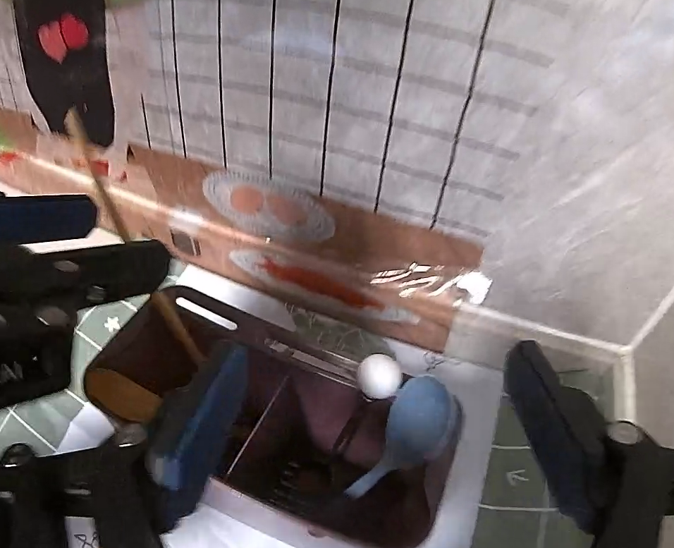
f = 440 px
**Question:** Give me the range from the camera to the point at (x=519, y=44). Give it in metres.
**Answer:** approximately 0.184m

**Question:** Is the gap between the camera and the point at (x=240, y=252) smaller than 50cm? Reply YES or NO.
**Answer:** YES

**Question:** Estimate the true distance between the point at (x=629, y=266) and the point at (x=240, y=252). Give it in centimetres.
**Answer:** approximately 30.1cm

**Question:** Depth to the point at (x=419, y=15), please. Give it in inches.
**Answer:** approximately 7.6in

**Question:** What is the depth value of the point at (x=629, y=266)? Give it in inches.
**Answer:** approximately 9.6in

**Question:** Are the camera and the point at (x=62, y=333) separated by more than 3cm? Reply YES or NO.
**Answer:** YES

